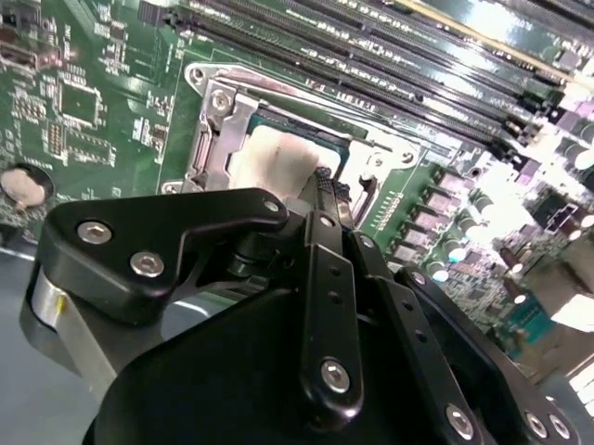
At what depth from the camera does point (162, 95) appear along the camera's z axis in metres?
0.151

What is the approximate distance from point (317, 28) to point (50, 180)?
142 mm

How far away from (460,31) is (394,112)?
0.117 ft

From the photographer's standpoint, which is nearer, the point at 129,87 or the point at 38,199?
the point at 129,87

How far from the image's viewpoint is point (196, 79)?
0.147 meters

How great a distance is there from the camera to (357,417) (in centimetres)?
6.5

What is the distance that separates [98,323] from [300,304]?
0.040 meters

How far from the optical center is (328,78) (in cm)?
14.2

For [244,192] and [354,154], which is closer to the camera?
[244,192]

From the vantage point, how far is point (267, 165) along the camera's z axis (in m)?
0.157

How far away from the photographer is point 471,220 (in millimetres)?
172

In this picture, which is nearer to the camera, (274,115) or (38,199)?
(274,115)

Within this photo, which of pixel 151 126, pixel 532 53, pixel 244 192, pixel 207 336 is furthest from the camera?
pixel 151 126

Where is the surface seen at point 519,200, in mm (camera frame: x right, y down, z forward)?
(104, -9, 169)

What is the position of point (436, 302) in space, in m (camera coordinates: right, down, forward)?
(0.042, 0.024, 0.109)

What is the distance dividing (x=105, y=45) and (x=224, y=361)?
0.136m

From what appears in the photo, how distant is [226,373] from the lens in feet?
0.206

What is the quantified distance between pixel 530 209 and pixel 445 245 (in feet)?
0.136

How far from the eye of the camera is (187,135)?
0.525 ft

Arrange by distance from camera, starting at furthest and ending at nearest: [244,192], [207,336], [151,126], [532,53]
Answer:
[151,126] → [532,53] → [244,192] → [207,336]

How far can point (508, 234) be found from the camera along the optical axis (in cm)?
17.9

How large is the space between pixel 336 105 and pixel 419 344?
10.1cm

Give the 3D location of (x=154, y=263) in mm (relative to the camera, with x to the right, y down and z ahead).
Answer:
(-28, 9, 73)
